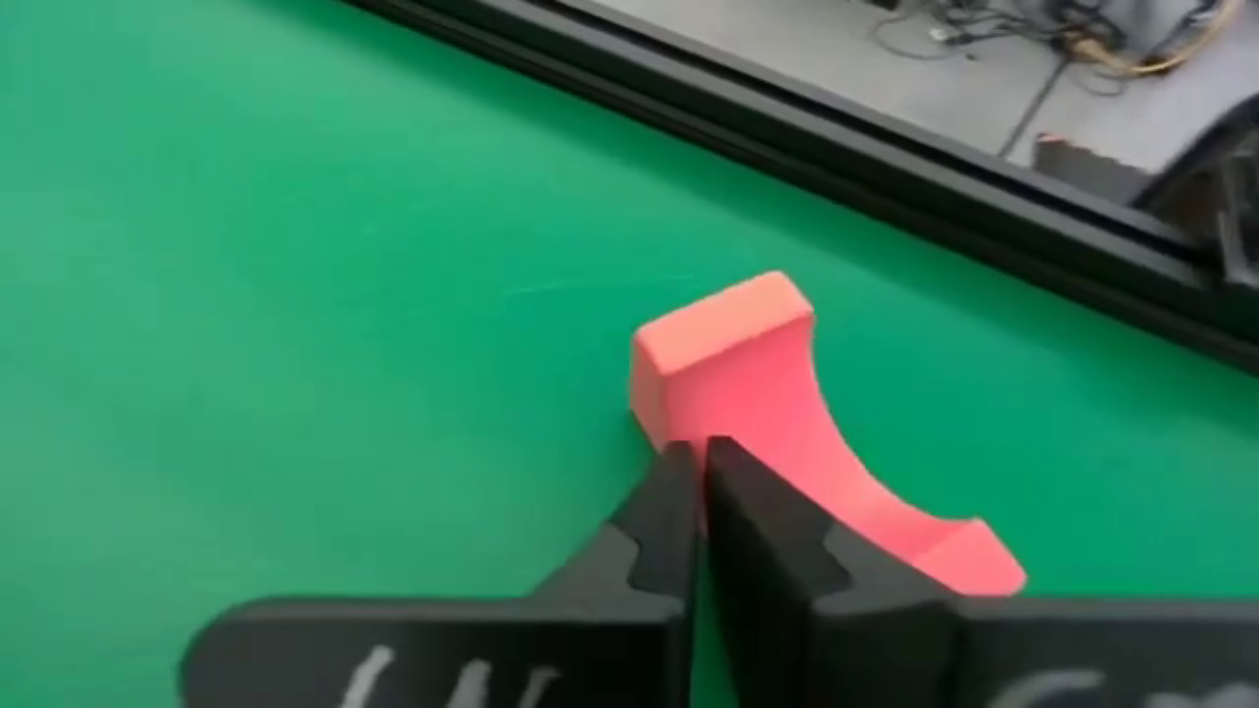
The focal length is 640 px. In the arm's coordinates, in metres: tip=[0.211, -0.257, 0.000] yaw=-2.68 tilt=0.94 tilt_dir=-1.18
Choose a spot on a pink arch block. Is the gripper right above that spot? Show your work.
Pink arch block: at (742, 384)
Spot straight below the gripper: (692, 466)
Offset right in the picture ≈ 0.007 m
Offset up in the picture ≈ 0.009 m
Picture right, in the arm's axes = (cos(yaw), sin(yaw)) = (cos(-2.68), sin(-2.68)) = (-0.895, -0.445)
Picture up, in the arm's axes = (-sin(yaw), cos(yaw)) = (0.445, -0.895)
Move = offset right × picture right + offset up × picture up = 0.007 × (-0.895, -0.445) + 0.009 × (0.445, -0.895) = (-0.002, -0.011) m
New position = tip + move = (0.211, -0.257) + (-0.002, -0.011) = (0.209, -0.268) m
Distance to move = √((-0.002)² + (-0.011)²) = 0.011 m
Lined up (within 0.02 m)? 0.011 < 0.02, so yes
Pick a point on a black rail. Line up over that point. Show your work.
Black rail: at (827, 138)
Spot straight below the gripper: (692, 466)
Offset right in the picture ≈ 0.036 m
Offset up in the picture ≈ 0.083 m
Picture right, in the arm's axes = (cos(yaw), sin(yaw)) = (cos(-2.68), sin(-2.68)) = (-0.895, -0.445)
Picture up, in the arm's axes = (-sin(yaw), cos(yaw)) = (0.445, -0.895)
Move = offset right × picture right + offset up × picture up = 0.036 × (-0.895, -0.445) + 0.083 × (0.445, -0.895) = (0.005, -0.090) m
New position = tip + move = (0.211, -0.257) + (0.005, -0.090) = (0.216, -0.347) m
Distance to move = √(0.005² + (-0.090)²) = 0.090 m
Lined up already (within 0.02 m)? 0.090 ≥ 0.02, so no
